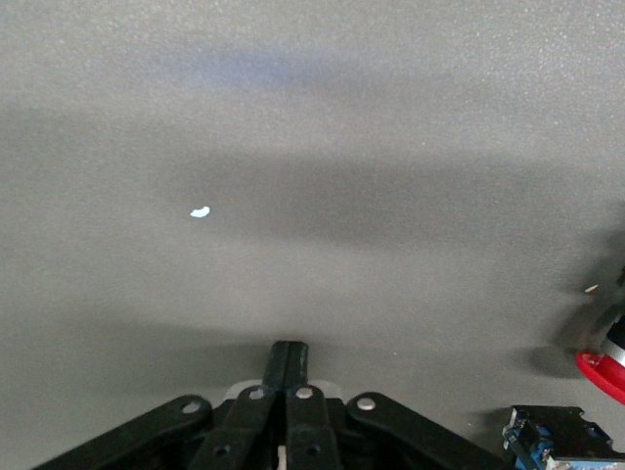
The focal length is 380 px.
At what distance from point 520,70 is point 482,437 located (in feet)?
0.525

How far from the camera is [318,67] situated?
12.0 centimetres

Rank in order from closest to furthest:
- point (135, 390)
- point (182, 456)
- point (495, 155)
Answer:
point (182, 456) < point (495, 155) < point (135, 390)

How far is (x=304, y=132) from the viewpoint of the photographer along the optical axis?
126 millimetres

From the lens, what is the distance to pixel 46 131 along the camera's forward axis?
0.407 feet

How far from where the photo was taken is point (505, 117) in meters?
0.126

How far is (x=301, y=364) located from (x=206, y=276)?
0.160 feet

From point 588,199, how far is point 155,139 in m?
0.155

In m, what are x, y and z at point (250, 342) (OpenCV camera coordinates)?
(-0.025, 0.044, 0.154)

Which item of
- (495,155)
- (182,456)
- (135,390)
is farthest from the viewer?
(135,390)

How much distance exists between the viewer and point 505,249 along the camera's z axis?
143 millimetres

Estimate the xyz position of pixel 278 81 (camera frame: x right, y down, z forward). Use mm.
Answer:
(-11, -49, 121)

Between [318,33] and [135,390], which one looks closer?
[318,33]

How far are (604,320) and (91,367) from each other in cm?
21.5

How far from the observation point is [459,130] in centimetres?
12.7

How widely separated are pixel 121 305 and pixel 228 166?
70 mm

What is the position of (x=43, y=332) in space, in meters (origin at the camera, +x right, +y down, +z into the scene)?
(-0.108, 0.039, 0.150)

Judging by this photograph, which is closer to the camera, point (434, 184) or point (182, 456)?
point (182, 456)

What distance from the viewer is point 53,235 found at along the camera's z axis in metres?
0.136

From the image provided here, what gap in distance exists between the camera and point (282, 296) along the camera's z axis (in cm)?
14.8

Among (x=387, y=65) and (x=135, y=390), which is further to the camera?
(x=135, y=390)

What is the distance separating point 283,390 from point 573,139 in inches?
5.16

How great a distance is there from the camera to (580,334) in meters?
0.158
